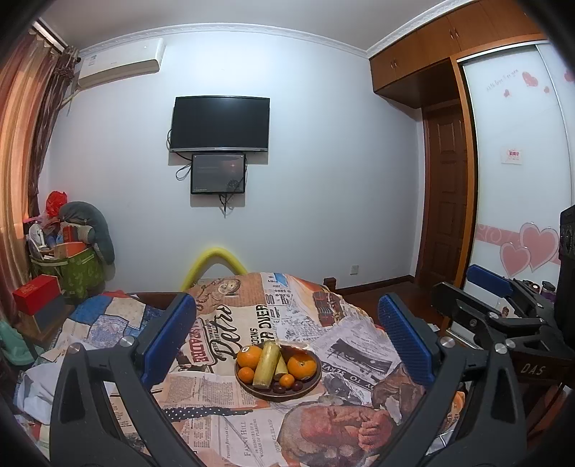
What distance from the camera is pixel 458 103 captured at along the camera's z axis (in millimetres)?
1398

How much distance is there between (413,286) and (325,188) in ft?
5.073

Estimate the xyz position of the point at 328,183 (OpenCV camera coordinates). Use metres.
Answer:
(0.334, -0.408, 1.813)

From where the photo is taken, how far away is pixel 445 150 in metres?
1.727

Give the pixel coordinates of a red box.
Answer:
(36, 298)

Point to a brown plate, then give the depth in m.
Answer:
[312,383], 0.380 m

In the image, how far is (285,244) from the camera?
1.797 metres

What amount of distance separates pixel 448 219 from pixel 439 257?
39.9 centimetres

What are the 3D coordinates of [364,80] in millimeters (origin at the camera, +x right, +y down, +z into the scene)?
(756, -1515, 1737)

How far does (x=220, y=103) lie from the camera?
1378 mm

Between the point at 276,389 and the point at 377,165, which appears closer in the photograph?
the point at 276,389

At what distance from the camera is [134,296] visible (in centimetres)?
91.9

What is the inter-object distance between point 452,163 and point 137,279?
304.2 cm

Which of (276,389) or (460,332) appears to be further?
(460,332)

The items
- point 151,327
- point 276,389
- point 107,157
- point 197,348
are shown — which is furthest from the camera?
point 107,157

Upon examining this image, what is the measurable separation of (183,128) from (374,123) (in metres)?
1.697

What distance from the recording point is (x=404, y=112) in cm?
193.7

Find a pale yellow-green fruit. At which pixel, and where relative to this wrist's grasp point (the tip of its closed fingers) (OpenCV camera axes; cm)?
(267, 364), offset (-4.3, 23.3, 25.9)

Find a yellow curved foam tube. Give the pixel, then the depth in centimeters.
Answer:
(215,253), 160.2 centimeters

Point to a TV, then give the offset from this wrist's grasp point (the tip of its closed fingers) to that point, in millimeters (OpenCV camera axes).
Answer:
(220, 124), offset (-491, -809, 1280)

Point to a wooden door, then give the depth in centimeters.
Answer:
[446,187], 177.8 centimeters

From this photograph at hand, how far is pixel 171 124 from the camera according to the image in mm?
1356

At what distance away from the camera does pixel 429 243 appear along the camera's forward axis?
2.030 meters
